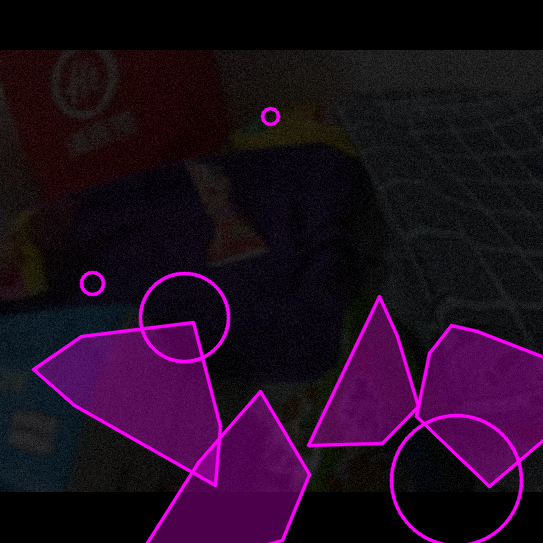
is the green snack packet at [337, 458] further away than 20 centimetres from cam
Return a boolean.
false
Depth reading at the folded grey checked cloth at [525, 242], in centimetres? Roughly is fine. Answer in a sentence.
In this image, the depth of the folded grey checked cloth at [525, 242] is roughly 16 centimetres.
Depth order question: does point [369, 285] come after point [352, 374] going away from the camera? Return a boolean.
true
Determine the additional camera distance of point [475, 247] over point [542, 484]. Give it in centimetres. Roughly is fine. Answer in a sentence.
Point [475, 247] is more remote from the camera than point [542, 484] by 6 centimetres.
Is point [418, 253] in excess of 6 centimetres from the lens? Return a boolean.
true
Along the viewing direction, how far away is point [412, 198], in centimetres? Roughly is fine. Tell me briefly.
The depth of point [412, 198] is 17 centimetres.
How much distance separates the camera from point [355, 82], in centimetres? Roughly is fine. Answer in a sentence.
From where the picture was taken, point [355, 82] is about 37 centimetres away.
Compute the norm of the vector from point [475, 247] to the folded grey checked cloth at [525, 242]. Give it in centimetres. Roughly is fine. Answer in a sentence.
The vector from point [475, 247] to the folded grey checked cloth at [525, 242] has a length of 5 centimetres.
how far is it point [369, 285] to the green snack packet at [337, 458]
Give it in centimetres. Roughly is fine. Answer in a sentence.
Point [369, 285] and the green snack packet at [337, 458] are 13 centimetres apart.
